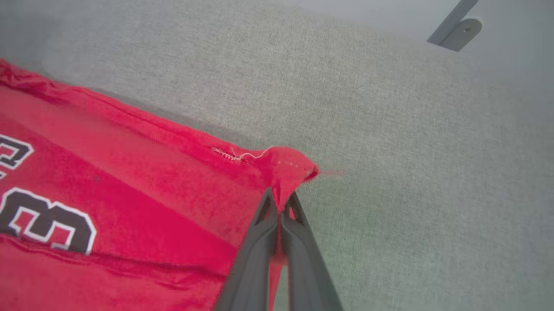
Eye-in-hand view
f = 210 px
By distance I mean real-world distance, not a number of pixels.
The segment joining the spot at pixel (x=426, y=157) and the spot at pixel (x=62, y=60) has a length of 34.5 cm.
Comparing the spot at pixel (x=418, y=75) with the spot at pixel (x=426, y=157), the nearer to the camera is the spot at pixel (x=426, y=157).
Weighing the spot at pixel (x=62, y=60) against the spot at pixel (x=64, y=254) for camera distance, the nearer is the spot at pixel (x=64, y=254).
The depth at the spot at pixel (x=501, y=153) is 20.0 cm.
